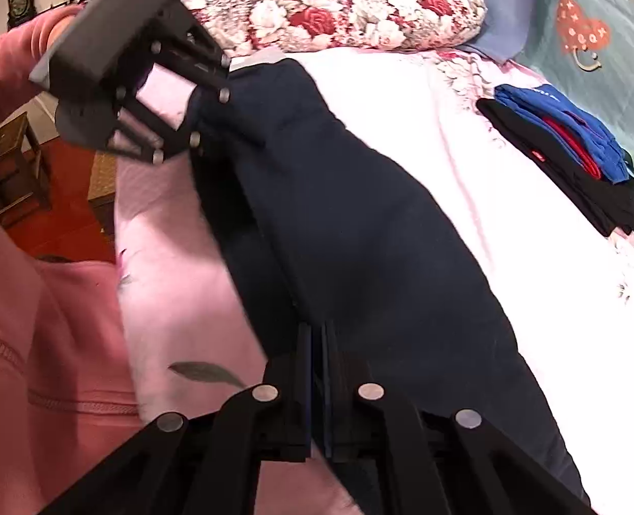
The distance from the navy pants located at (363, 225) to the point at (527, 46) is 730 mm.
Comparing the point at (433, 402) and the pink floral bedsheet located at (550, 327), the smaller distance from the camera belongs to the point at (433, 402).
The point at (65, 239) sits 1011 mm from the camera.
Depth comparison of the point at (462, 70) and the navy pants located at (363, 225): the farther is the point at (462, 70).
The pink floral bedsheet located at (550, 327) and the point at (206, 126) sit about 333 mm from each other.
In this image, the depth of the point at (287, 33) is roughly 413 mm.
